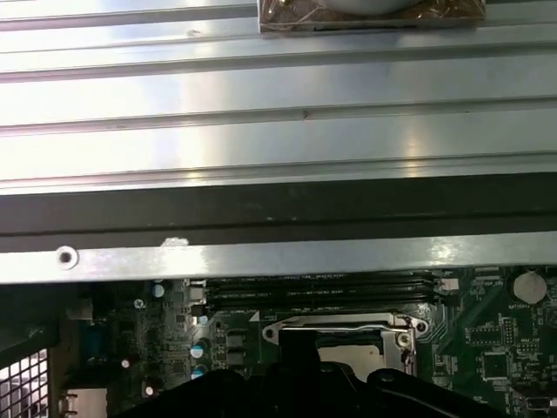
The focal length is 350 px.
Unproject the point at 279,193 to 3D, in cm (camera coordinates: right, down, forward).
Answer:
(0.1, -0.4, 6.9)

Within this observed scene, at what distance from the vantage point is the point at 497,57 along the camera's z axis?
24.5 cm

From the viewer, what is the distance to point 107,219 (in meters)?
0.070

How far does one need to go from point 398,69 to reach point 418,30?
32 millimetres

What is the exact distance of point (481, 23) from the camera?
246mm

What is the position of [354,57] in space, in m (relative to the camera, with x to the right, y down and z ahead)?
(0.056, -0.112, 0.248)

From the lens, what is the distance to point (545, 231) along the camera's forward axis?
0.226ft

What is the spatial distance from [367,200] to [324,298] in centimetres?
15.7

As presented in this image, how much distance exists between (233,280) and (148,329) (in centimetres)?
6.3

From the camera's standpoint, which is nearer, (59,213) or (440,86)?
(59,213)

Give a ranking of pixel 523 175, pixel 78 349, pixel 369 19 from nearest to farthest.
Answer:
1. pixel 523 175
2. pixel 78 349
3. pixel 369 19

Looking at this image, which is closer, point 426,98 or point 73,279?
point 73,279

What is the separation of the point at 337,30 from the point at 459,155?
0.125 meters

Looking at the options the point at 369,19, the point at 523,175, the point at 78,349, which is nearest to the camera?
the point at 523,175

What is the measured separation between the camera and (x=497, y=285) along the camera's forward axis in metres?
0.214

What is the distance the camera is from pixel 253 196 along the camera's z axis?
6.9cm

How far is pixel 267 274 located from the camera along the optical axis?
7.0cm

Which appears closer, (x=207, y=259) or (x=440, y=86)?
(x=207, y=259)

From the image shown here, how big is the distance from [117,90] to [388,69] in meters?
0.197

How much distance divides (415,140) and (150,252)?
0.730 feet

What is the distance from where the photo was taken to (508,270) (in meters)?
0.215

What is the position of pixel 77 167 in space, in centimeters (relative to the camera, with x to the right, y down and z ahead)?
(-14.4, -3.3, 24.7)

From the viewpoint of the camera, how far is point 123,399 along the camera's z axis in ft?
0.687
